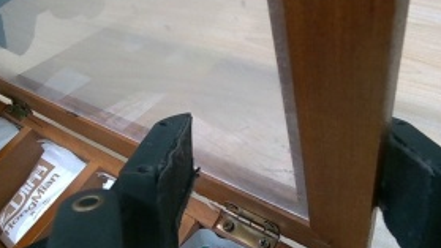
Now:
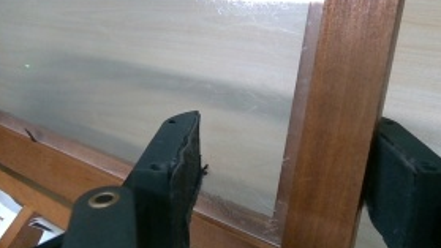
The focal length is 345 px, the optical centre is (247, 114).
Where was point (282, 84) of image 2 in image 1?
hidden
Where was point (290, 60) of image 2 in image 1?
hidden
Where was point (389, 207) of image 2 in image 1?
on the gripper
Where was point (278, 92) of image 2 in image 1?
hidden
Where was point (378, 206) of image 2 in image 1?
on the gripper
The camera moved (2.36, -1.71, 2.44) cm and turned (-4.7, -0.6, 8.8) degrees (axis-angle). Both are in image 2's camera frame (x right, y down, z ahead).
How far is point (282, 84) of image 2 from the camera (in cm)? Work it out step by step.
Same point in image 1: hidden, so can't triangulate
Estimated depth ≈ 20.3 cm
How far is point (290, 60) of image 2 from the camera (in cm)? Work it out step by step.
Same point in image 1: hidden, so can't triangulate
Estimated depth ≈ 21.0 cm
